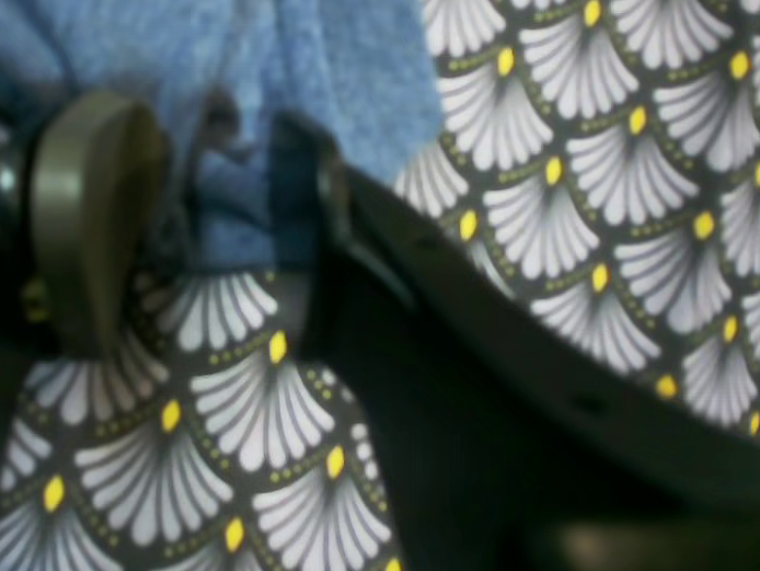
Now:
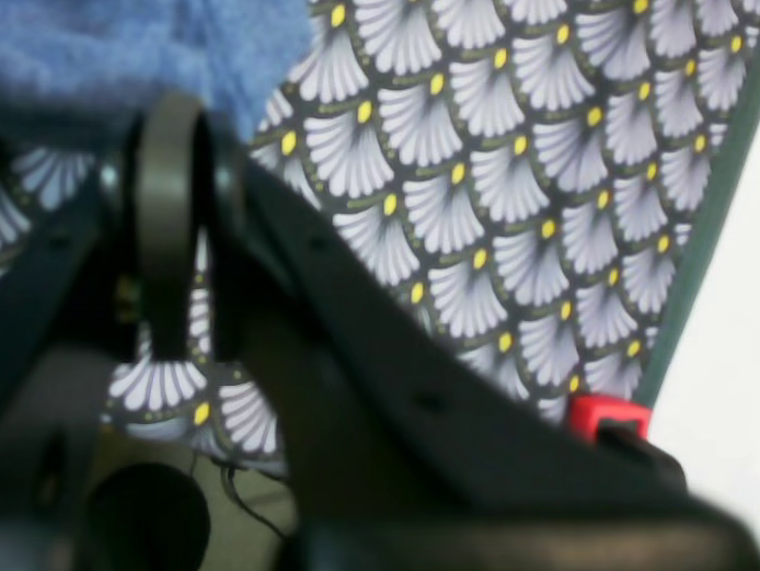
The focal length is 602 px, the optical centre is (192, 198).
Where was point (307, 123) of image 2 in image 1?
[255, 501]
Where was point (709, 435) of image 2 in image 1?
out of view
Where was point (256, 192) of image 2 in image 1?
on the gripper
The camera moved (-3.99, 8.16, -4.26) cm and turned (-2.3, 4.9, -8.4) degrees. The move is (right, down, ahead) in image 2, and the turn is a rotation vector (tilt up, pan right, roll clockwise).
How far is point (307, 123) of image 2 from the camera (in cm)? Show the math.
In image 1: (255, 501)
Lens distortion: small
With the camera's turn undone = (255, 501) rotated by (2.3, -4.9, 8.4) degrees = (161, 473)
Parallax in y = 473 - 123 = 350 px
Pixels from centre = 473 - 198 = 275 px
Depth = (focal length * move down - pixels from centre * move ahead) / parallax = (602 * 8.16 - 275 * (-4.26)) / 350 = (4912.32 - (-1171.5)) / 350 = 6083.82 / 350 = 17.4 cm
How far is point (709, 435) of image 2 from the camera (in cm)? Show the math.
In image 1: out of view, so can't triangulate
Estimated depth ~ 24.0 cm
